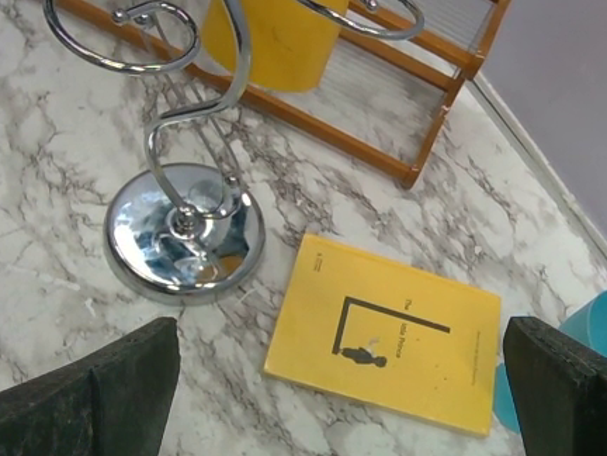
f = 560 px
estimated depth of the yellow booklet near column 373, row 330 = 0.52 m
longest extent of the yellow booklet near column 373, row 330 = 0.21 m
